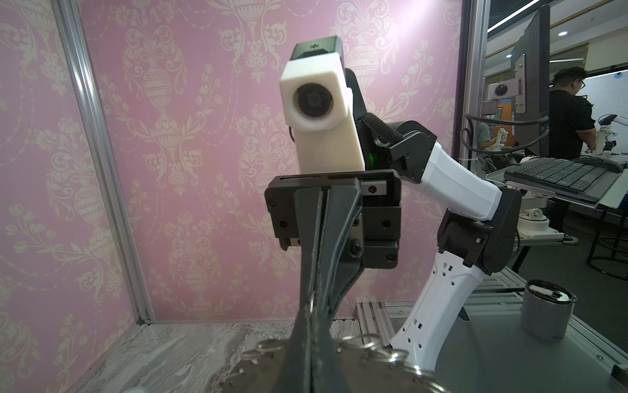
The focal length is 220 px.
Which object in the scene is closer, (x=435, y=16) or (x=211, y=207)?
(x=435, y=16)

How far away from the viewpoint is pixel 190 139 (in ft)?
2.080

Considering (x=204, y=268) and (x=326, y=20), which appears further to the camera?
(x=204, y=268)

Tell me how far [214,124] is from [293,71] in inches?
22.89

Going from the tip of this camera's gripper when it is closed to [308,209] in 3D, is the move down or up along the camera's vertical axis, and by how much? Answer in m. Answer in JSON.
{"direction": "up", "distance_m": 0.041}

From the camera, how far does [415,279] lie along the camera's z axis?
0.695 m

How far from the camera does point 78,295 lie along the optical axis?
1.887ft

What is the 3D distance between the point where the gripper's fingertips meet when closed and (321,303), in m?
0.009

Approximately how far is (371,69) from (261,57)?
0.288 m

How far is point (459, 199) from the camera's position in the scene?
318mm

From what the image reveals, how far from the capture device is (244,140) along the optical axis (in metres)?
0.628

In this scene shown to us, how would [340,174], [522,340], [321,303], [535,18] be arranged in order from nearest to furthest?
[321,303], [340,174], [535,18], [522,340]

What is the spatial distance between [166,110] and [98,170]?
258mm

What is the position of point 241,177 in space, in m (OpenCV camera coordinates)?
(-0.207, -0.041, 0.653)

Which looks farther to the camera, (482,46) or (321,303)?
(482,46)

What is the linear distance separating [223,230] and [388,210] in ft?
2.081

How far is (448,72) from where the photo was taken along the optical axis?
0.558m

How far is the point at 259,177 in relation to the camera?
649 millimetres

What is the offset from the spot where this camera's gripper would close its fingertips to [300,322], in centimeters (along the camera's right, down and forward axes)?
(-0.3, -0.6, -1.2)

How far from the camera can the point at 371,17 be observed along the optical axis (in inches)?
21.33

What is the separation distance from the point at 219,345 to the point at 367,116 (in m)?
0.680

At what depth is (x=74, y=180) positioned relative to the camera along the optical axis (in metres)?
0.577

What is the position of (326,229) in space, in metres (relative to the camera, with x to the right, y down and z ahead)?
(0.009, 0.020, 0.127)

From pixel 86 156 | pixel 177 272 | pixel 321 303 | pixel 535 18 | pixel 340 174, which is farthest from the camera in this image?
pixel 177 272

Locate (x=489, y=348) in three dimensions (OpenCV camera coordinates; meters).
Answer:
(0.439, 0.358, 0.541)

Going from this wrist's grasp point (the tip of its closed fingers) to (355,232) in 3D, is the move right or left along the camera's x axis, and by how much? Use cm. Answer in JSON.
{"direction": "right", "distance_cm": 3.1}

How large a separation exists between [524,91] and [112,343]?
120.4cm
